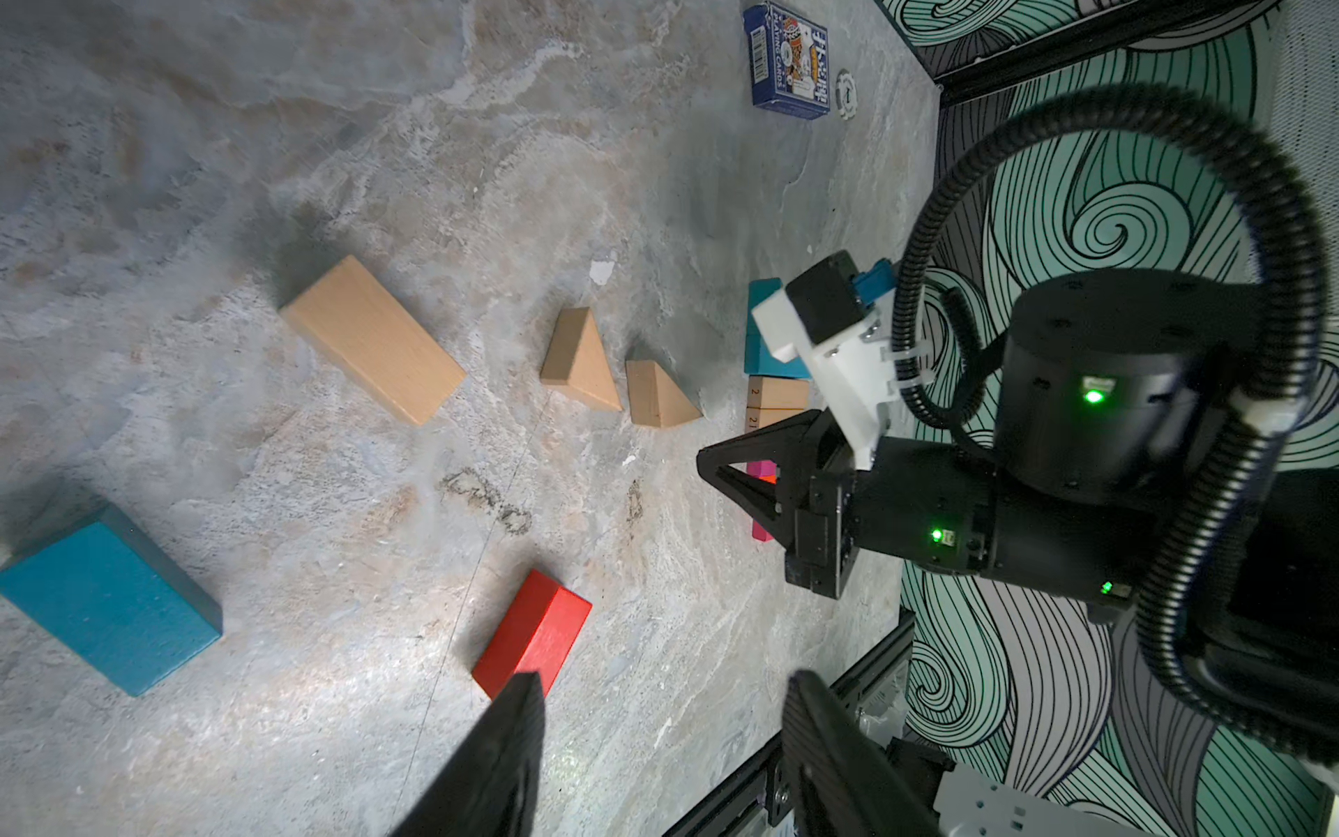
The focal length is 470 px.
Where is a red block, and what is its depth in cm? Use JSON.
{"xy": [546, 614], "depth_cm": 24.3}
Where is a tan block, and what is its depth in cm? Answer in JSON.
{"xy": [662, 408], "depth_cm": 29.6}
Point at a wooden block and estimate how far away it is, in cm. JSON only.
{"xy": [346, 312], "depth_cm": 17.2}
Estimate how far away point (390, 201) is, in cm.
20.4
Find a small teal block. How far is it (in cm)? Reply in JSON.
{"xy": [141, 623], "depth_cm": 14.7}
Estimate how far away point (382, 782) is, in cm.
22.2
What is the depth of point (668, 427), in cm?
33.1
